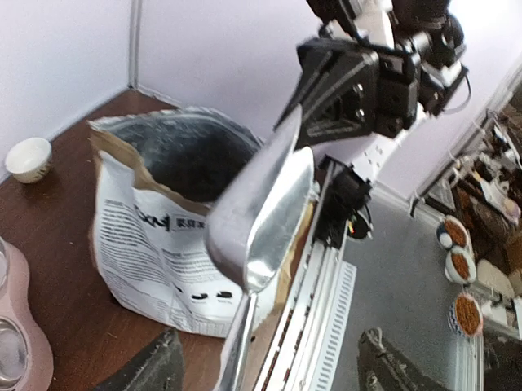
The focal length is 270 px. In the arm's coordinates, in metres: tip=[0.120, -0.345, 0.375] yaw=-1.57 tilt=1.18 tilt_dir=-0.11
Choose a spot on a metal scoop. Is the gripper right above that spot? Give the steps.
Metal scoop: pixel (254, 220)
Where the gripper would land: (208, 390)
Offset right in the picture ≈ -0.011 m (measured parallel to the ground, though from here the point appears right of the landing spot)
Offset up in the picture ≈ 0.050 m
Picture right, in the arm's axes = (cos(yaw), sin(yaw)) = (cos(-1.57), sin(-1.57)) = (0.001, -1.000)
Picture up, in the arm's axes = (-sin(yaw), cos(yaw)) = (1.000, 0.001)
Move = offset right × picture right + offset up × picture up = -0.011 × (0.001, -1.000) + 0.050 × (1.000, 0.001) = (0.050, 0.011) m
Goal = tip + move = (0.120, -0.345) + (0.050, 0.011) = (0.170, -0.334) m
Distance to move = √(0.050² + 0.011²) = 0.051 m
Lined up (within 0.02 m)? 0.051 ≥ 0.02, so no
